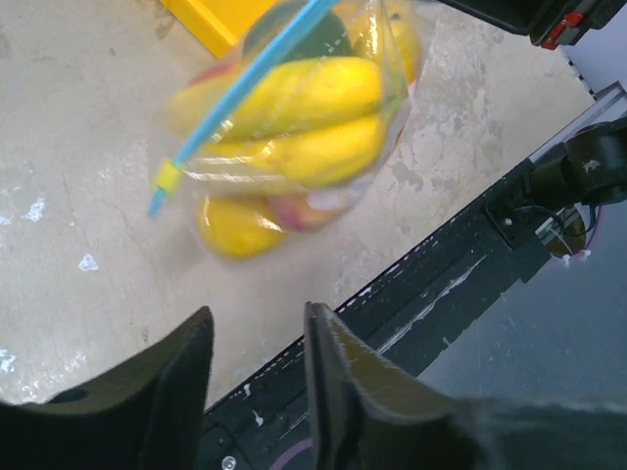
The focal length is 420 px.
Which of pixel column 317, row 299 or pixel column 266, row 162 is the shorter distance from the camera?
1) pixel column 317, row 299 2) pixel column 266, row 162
2) pixel column 266, row 162

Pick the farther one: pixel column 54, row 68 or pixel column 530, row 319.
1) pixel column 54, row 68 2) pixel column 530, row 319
2) pixel column 530, row 319

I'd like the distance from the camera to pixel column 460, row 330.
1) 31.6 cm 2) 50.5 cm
2) 50.5 cm

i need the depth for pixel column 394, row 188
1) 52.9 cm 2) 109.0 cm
1) 52.9 cm

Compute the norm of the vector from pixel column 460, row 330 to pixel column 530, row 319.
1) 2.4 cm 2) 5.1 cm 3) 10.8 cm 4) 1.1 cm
3) 10.8 cm

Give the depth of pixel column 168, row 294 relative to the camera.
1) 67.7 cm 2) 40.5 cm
2) 40.5 cm

